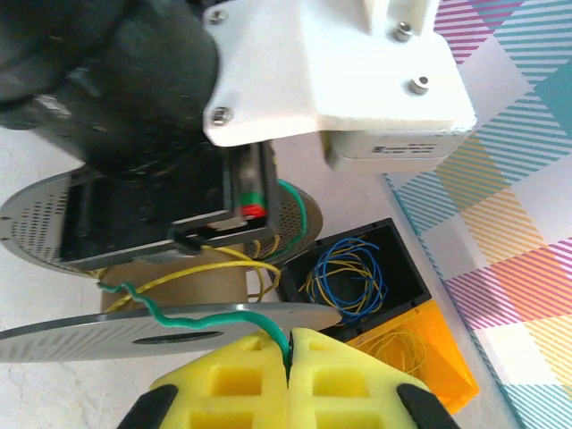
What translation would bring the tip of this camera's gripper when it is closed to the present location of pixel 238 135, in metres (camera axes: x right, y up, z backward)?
(-0.013, 0.057, -0.003)

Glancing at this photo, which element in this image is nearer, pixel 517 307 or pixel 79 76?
pixel 79 76

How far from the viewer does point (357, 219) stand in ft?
1.862

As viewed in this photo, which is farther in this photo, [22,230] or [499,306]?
[499,306]

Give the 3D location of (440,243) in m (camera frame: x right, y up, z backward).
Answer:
(0.263, -0.046, -0.582)

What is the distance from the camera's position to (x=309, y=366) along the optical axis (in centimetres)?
7.0

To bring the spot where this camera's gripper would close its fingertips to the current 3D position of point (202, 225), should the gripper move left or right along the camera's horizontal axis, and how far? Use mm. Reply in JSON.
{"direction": "left", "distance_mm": 24}

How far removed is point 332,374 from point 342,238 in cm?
38.0

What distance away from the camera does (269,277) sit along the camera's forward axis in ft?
1.503

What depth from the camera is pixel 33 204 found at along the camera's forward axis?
162mm

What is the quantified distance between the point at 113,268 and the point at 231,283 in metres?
0.066

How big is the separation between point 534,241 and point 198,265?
461 mm

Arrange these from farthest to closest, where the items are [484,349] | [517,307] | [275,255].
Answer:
[484,349]
[517,307]
[275,255]

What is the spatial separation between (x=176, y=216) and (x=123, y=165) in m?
0.021

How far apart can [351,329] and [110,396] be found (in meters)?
0.271

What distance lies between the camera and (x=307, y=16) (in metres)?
0.100

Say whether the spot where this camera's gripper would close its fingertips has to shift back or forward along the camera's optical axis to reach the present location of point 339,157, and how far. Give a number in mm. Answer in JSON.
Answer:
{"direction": "forward", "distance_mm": 21}

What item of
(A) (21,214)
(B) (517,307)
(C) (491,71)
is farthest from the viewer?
(B) (517,307)

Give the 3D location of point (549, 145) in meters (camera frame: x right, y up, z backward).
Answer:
(0.320, 0.084, -0.416)

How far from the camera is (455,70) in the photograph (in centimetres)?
10.3

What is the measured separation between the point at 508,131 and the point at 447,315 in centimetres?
29.7

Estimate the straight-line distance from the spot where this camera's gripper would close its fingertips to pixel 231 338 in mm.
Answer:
157

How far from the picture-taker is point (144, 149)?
0.317 ft

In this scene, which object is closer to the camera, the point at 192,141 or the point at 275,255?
the point at 192,141

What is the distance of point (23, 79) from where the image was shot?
2.69 inches

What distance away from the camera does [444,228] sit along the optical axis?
0.569 m

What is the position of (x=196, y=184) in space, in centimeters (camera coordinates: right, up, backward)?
(-2.5, 0.9, -10.2)
